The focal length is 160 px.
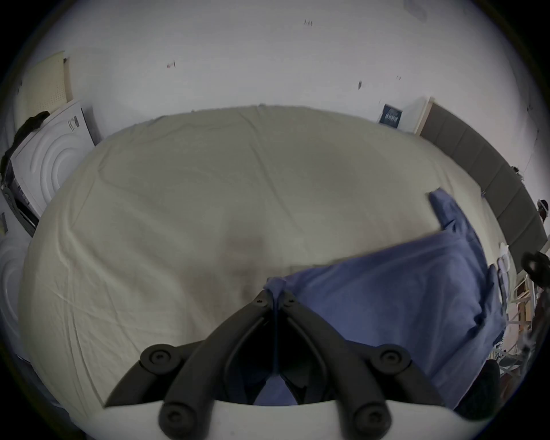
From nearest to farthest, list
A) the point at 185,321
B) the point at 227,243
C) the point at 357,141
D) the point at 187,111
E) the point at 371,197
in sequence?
the point at 185,321, the point at 227,243, the point at 371,197, the point at 357,141, the point at 187,111

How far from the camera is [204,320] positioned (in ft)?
0.434

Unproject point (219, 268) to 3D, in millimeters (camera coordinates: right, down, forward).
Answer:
(-61, 52, 167)

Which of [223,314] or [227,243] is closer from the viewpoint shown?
[223,314]

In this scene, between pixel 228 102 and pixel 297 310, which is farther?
pixel 228 102

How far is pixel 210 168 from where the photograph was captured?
0.906 feet

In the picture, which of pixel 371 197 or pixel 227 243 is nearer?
pixel 227 243

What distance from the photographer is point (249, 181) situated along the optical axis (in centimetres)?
25.7

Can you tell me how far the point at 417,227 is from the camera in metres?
0.230

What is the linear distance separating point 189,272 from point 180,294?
0.087 feet

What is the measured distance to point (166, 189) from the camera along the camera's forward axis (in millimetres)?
235

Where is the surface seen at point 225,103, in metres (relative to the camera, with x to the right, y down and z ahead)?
(-0.252, -0.592, 0.661)

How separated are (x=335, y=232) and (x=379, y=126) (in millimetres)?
810

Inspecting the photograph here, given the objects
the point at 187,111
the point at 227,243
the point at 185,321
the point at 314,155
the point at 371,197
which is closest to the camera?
the point at 185,321

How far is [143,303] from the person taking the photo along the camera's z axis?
0.420 ft

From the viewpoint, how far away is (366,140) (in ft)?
1.479

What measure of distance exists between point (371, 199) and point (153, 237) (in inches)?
13.87

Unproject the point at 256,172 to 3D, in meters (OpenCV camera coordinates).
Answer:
(-0.033, -0.085, 0.275)

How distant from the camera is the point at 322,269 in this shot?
170 mm

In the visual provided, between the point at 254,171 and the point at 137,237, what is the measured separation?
217 mm

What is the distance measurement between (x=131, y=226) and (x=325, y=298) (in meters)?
0.278

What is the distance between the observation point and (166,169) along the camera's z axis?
0.894 ft

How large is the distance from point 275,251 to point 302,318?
11.6cm
